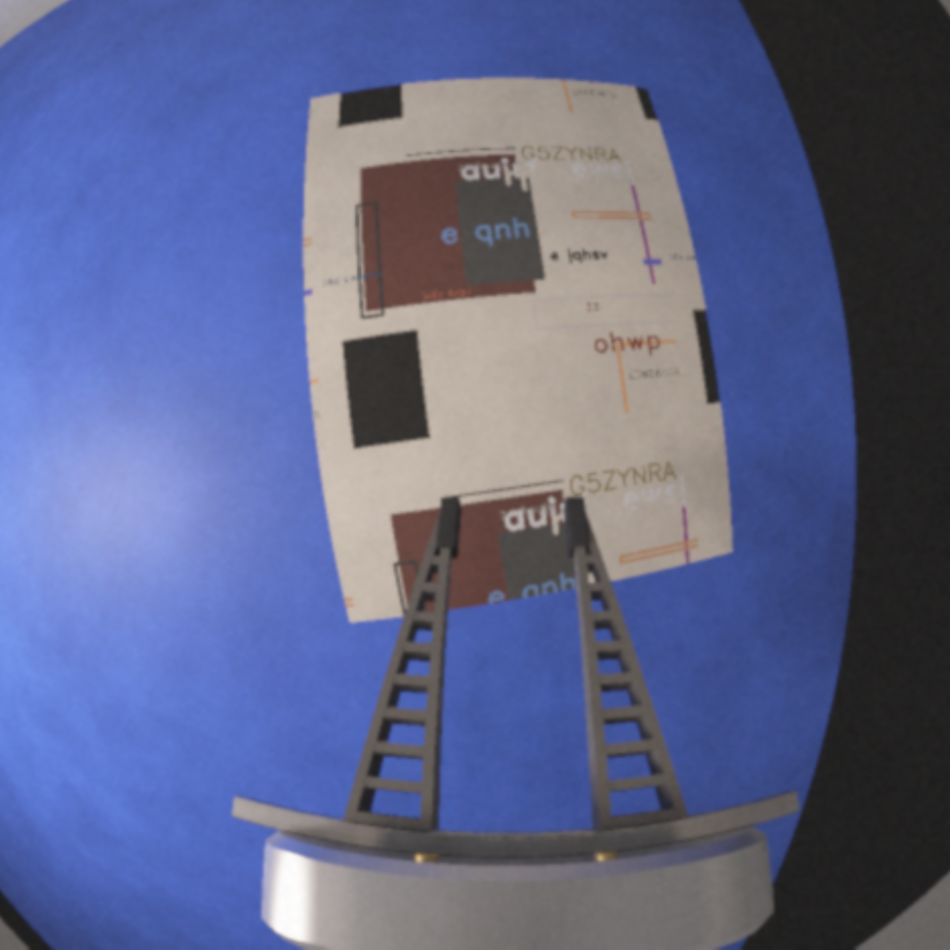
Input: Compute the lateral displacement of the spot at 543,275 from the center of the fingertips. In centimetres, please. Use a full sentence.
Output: The side offset from the fingertips to the spot at 543,275 works out to 1.6 cm right.
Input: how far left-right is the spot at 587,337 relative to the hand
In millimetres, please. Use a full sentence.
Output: With respect to the gripper tips, the lateral displacement of the spot at 587,337 is 37 mm right.
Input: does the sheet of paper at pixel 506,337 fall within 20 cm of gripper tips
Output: Yep.
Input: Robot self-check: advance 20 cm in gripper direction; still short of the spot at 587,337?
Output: Nope.
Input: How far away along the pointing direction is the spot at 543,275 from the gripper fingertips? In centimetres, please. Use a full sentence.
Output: Along the tool axis, the spot at 543,275 sits beyond the tool tip by 12.9 cm.
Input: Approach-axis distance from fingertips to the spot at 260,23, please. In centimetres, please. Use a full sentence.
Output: The spot at 260,23 lies ahead of the gripper tips, along the gripper axis, by 26.3 cm.
